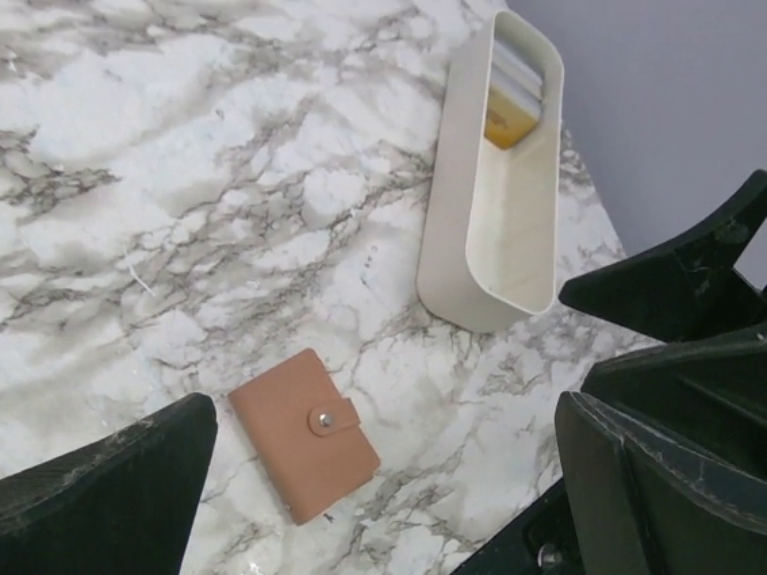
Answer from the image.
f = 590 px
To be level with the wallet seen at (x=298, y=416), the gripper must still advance 5.6 inches.
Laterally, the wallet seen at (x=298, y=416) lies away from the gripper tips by 3.0 inches left.
